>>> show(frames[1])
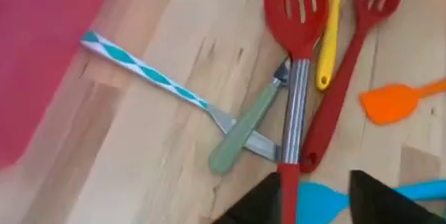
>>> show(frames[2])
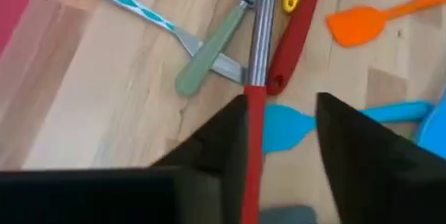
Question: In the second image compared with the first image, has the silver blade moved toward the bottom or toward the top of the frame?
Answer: toward the top

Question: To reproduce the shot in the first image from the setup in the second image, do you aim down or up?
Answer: up

